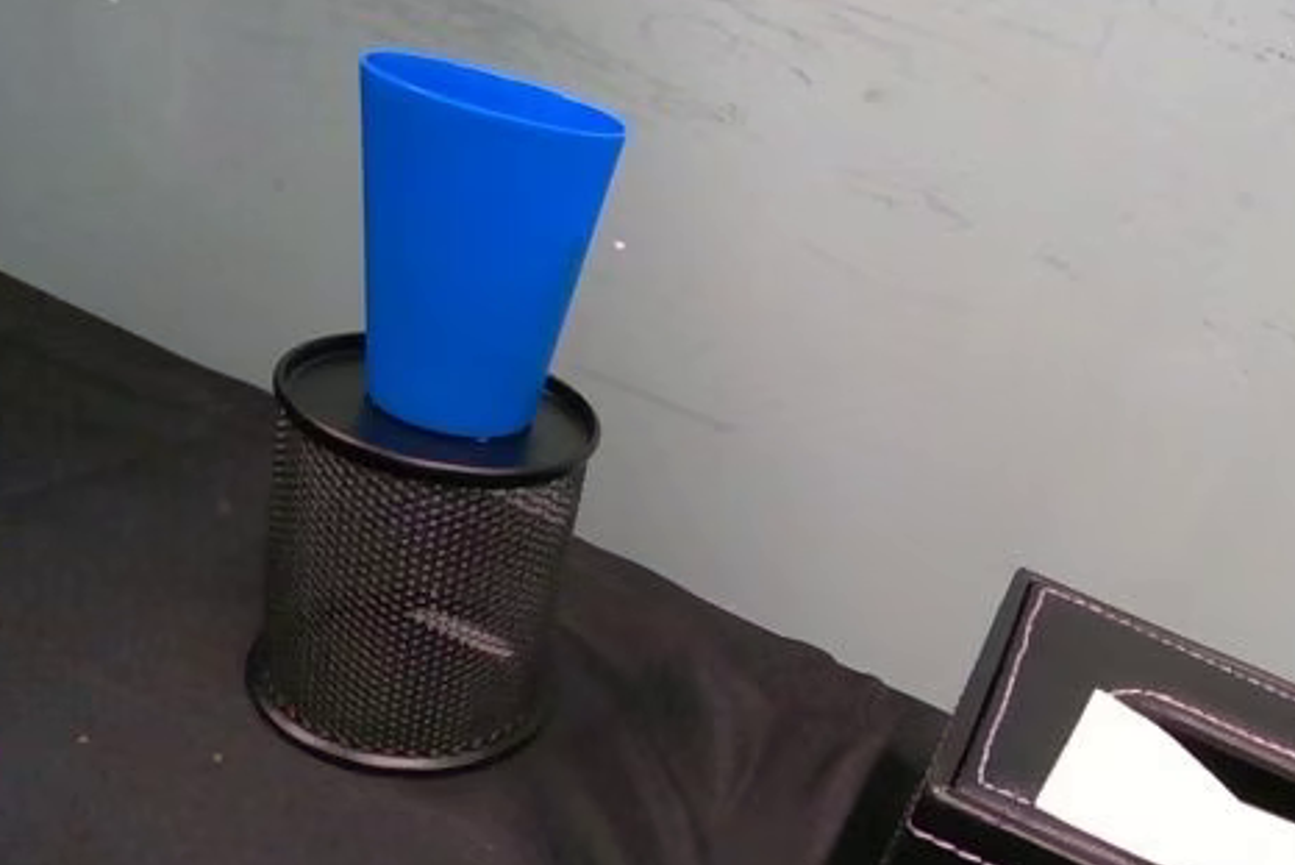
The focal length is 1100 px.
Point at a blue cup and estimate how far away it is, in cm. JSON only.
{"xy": [490, 168], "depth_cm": 24.2}
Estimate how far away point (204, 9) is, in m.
0.734
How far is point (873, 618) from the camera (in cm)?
75.7
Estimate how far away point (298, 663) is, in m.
0.298
